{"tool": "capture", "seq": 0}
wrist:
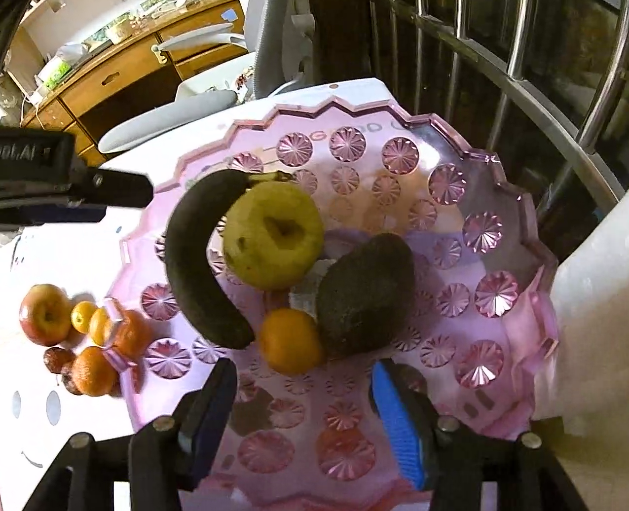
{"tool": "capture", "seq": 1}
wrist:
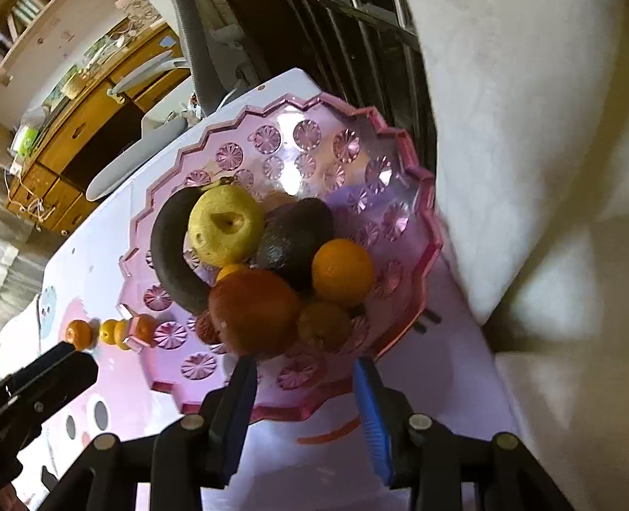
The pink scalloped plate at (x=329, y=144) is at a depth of 25.6 cm.
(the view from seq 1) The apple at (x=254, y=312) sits 17.4 cm from the camera.
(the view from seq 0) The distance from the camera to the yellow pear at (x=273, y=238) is 18.3 cm.
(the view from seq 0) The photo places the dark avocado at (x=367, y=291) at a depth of 15.8 cm.
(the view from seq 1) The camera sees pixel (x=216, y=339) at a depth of 21.8 cm.
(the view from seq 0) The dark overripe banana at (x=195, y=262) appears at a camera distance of 18.4 cm.
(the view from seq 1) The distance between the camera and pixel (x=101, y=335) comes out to 28.4 cm.
